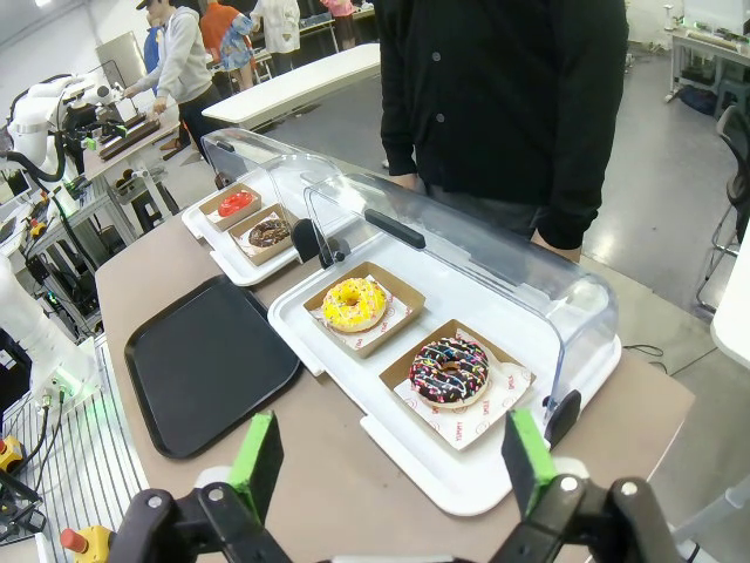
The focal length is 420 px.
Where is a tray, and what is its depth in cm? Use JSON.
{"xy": [206, 360], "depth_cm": 64.3}
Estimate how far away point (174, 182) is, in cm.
348.2
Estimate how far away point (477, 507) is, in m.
0.370
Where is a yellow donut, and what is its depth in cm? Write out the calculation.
Position in the image: (355, 302)
Opposite edges: (322, 305), (386, 305)
Size in the image = 386 − 322 = 64 px
Actual size ≈ 9.4 cm
Distance = focal length × actual size / size in the image = 420 × 9.4 / 64 = 61.7 cm
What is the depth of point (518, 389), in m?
0.463
